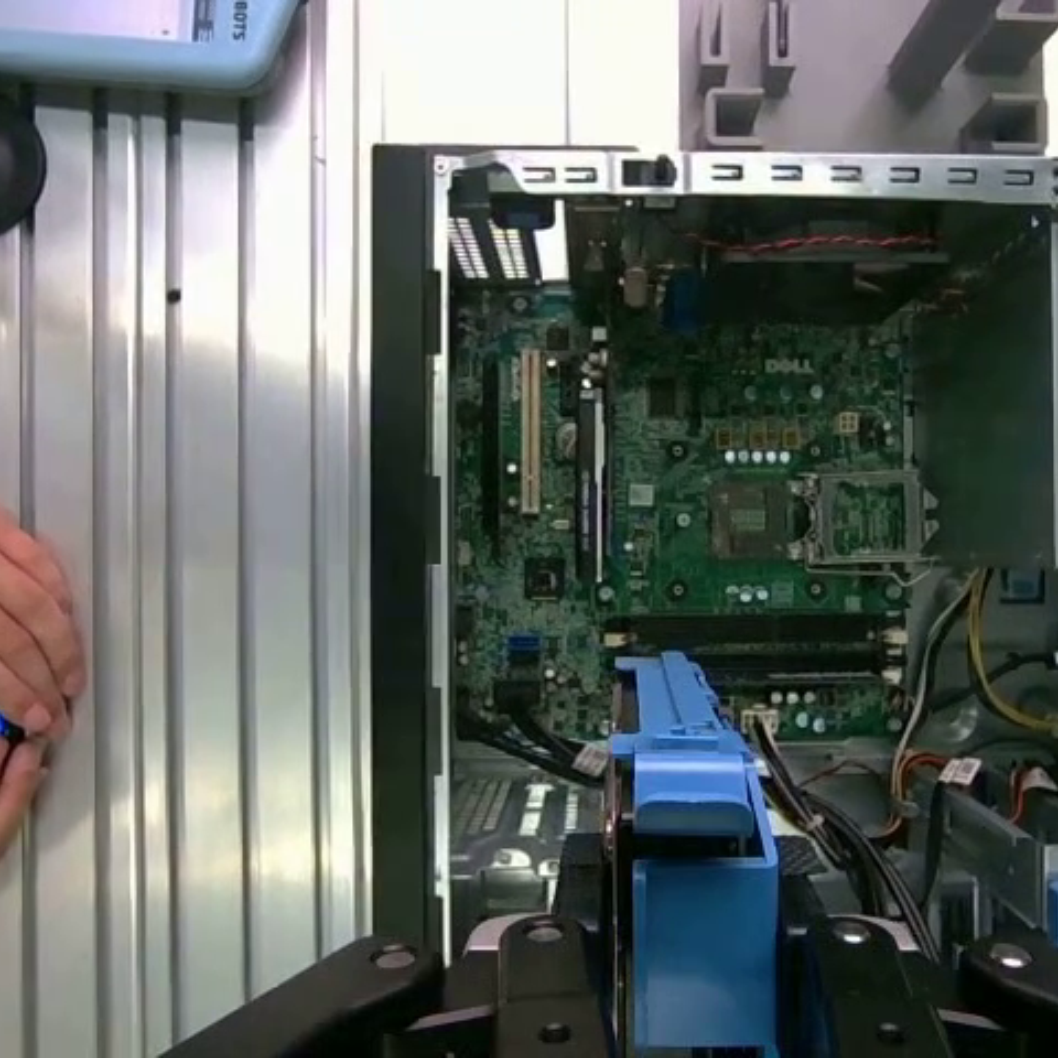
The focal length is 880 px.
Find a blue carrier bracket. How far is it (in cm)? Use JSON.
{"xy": [702, 849], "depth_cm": 13.0}
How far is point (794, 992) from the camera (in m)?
0.122
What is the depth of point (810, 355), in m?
0.479
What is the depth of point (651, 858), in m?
0.128
